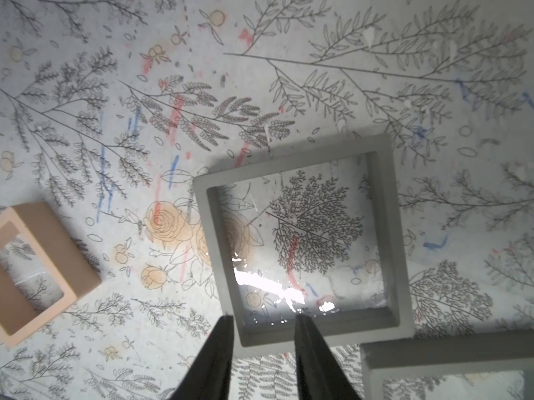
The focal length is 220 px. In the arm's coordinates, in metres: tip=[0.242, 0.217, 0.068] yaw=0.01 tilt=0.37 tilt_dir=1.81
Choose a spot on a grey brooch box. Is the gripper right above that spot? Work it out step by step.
Grey brooch box: at (365, 325)
Going straight down, the gripper lands at: (272, 271)
Gap right in the picture ≈ 0.058 m
Gap up in the picture ≈ -0.025 m
Picture right, in the arm's axes = (cos(yaw), sin(yaw)) = (cos(0.01), sin(0.01)) = (1.000, 0.010)
Picture up, in the arm's axes = (-sin(yaw), cos(yaw)) = (-0.010, 1.000)
Move = gap right × picture right + gap up × picture up = 0.058 × (1.000, 0.010) + (-0.025) × (-0.010, 1.000) = (0.058, -0.024) m
New position = tip + move = (0.242, 0.217) + (0.058, -0.024) = (0.300, 0.193) m
Distance to move = √(0.058² + (-0.024)²) = 0.063 m
Lined up (within 0.02 m)? 0.063 ≥ 0.02, so no
